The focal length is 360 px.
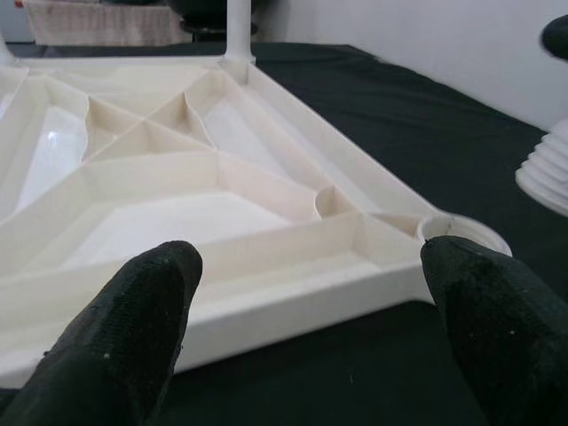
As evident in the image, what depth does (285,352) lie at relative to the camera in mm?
192

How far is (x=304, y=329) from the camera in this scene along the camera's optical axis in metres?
0.200

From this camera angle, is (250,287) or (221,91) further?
(221,91)

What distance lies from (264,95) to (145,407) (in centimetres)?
45.0

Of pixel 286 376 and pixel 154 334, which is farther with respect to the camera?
pixel 286 376

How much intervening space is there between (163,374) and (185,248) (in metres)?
0.031

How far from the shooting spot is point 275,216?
0.868 ft

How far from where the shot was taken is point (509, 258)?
0.247ft

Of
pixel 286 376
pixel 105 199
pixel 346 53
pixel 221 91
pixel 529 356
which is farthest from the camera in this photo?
pixel 346 53

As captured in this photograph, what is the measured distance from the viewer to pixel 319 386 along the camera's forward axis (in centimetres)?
18.1

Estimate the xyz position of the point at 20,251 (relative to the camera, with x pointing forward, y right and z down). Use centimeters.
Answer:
(19.8, -14.6, 2.1)

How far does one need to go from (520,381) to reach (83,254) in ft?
0.741

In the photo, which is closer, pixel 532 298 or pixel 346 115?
pixel 532 298

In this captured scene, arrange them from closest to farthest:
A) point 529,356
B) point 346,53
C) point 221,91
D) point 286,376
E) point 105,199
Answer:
point 529,356 → point 286,376 → point 105,199 → point 221,91 → point 346,53

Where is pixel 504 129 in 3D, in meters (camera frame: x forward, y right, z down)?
(0.532, 0.325, -0.125)

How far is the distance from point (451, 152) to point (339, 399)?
35.7 cm

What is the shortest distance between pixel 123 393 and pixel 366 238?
0.190 m

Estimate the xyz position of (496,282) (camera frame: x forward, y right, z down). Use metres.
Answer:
(0.070, 0.041, 0.014)

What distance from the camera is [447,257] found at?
0.284 ft

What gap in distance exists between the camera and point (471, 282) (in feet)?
0.248

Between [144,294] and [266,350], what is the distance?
0.136 m

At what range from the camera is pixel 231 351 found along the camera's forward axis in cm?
18.5

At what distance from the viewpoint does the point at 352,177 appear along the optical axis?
30.4 cm
